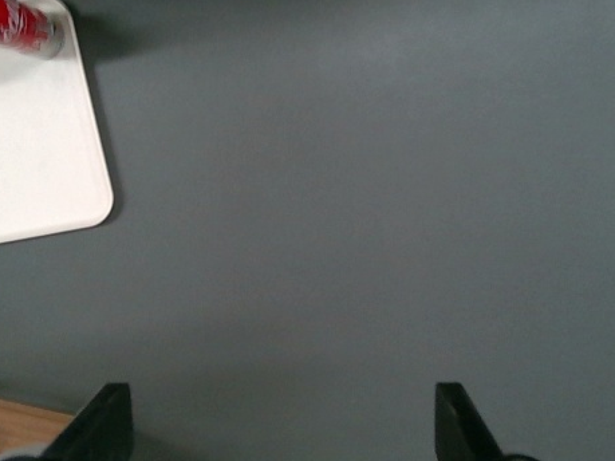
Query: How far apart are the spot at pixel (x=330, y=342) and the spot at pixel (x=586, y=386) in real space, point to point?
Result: Approximately 31.4 centimetres.
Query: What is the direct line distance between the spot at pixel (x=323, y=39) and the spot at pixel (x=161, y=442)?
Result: Approximately 52.0 centimetres.
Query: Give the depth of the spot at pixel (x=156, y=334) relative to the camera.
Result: Approximately 62.1 centimetres.
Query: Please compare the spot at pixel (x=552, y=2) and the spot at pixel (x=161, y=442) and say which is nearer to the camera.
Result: The spot at pixel (x=552, y=2).
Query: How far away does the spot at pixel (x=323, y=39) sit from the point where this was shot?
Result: Approximately 55.9 centimetres.
